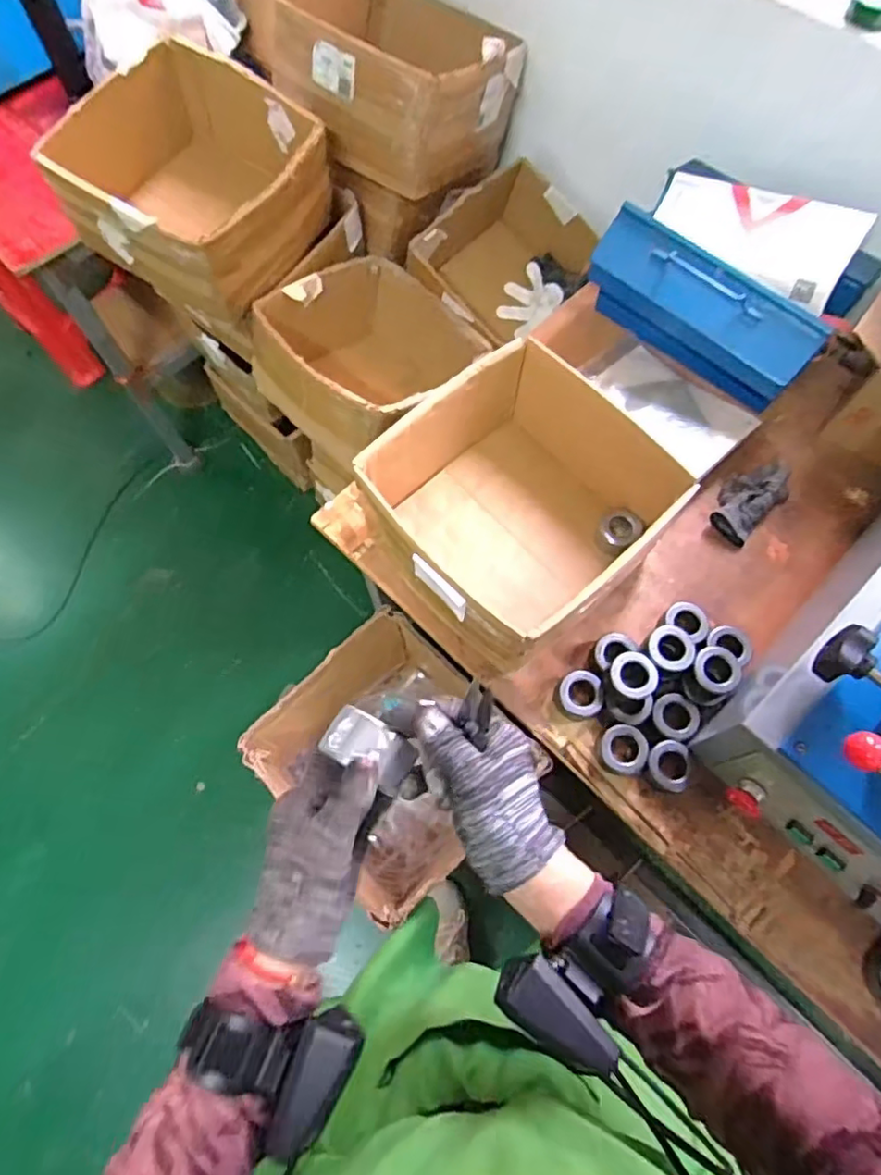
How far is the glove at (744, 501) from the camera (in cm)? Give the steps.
Opposite edges: (781, 465), (717, 535)
Physical size ≈ 14.3 cm
Size in the image = sqrt((781 - 717)^2 + (535 - 465)^2) = 95 px
Focal length ≈ 600 px
Depth = focal length * physical size / size in the image = 600 * 14.3 / 95 = 90.3 cm
